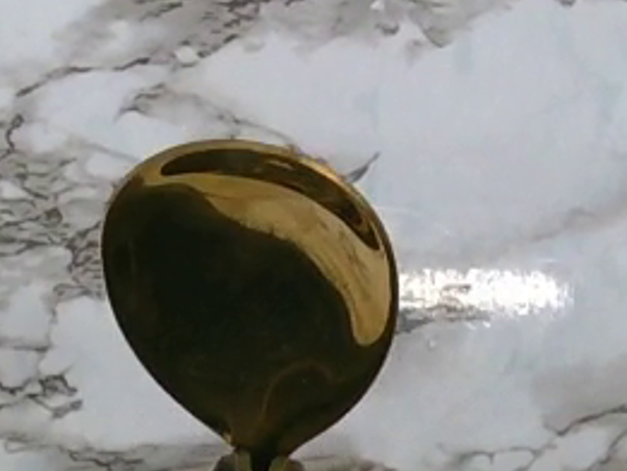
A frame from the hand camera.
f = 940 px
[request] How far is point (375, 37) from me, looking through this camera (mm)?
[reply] About 283 mm.
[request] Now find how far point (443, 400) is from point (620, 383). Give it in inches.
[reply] My estimate is 2.5 in.
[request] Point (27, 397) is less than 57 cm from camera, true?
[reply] Yes
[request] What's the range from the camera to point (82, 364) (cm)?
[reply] About 25.0 cm.
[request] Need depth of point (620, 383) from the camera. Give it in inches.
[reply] 11.8 in.
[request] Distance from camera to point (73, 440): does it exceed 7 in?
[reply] Yes
